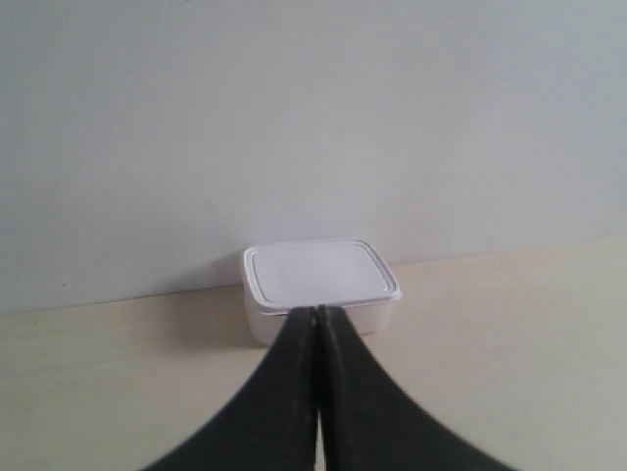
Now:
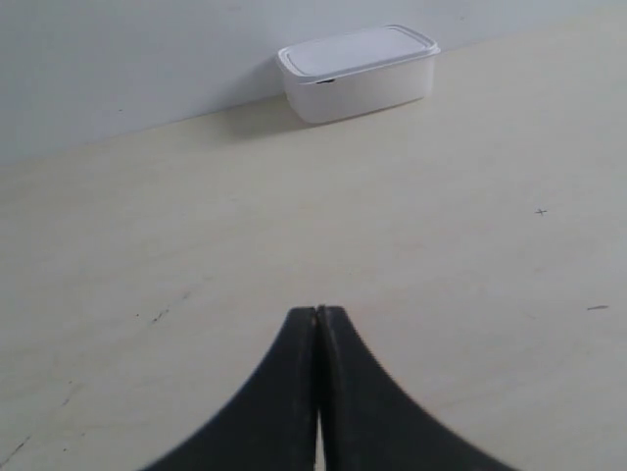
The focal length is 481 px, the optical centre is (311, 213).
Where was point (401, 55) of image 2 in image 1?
[362, 296]
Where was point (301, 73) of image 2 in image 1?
[262, 296]
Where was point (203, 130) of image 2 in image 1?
[147, 320]
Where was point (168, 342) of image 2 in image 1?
out of view
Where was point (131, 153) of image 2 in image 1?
[61, 342]
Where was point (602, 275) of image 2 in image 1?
out of view
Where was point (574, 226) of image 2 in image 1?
out of view
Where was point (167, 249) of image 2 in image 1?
out of view
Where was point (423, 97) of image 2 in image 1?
[377, 331]
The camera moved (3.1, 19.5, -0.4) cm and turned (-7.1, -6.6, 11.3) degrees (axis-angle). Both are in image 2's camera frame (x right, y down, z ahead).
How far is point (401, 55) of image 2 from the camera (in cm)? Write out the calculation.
Match in image 1: (362, 296)
Lens distortion: small
Corrected for the turn = (362, 296) rotated by (7.1, 6.6, -11.3) degrees = (427, 220)
Shift in y = 220 − 55 = 165 px
Pixels from centre = 220 − 213 = 7 px
Depth = (focal length × move down − pixels from centre × move ahead) / shift = (481 × 19.5 − 7 × (-0.4)) / 165 = (9379.5 − (-2.8)) / 165 = 9382.3 / 165 = 56.9 cm
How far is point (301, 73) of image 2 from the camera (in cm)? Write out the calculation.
Match in image 1: (262, 296)
Lens distortion: small
Corrected for the turn = (262, 296) rotated by (7.1, 6.6, -11.3) degrees = (329, 238)
Shift in y = 238 − 73 = 165 px
Pixels from centre = 238 − 213 = 25 px
Depth = (focal length × move down − pixels from centre × move ahead) / shift = (481 × 19.5 − 25 × (-0.4)) / 165 = (9379.5 − (-10)) / 165 = 9389.5 / 165 = 56.9 cm
